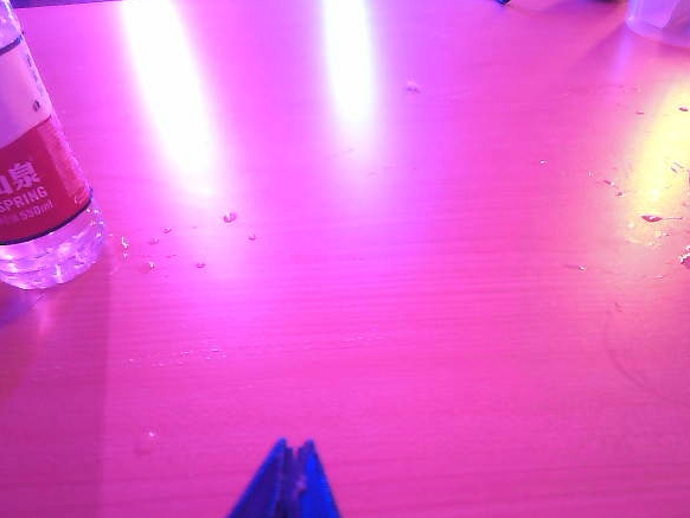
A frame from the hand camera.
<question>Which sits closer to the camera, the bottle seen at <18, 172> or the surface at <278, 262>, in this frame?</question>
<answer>the bottle seen at <18, 172></answer>
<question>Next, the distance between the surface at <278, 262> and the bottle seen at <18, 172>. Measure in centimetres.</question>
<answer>Roughly 13.8 centimetres.</answer>
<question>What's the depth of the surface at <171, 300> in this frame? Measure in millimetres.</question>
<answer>Maybe 298 millimetres.</answer>
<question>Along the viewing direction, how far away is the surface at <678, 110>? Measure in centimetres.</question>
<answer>43.7 centimetres.</answer>
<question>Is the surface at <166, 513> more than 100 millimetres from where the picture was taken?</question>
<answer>Yes</answer>
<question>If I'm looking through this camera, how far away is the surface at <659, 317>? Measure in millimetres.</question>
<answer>Around 268 millimetres.</answer>
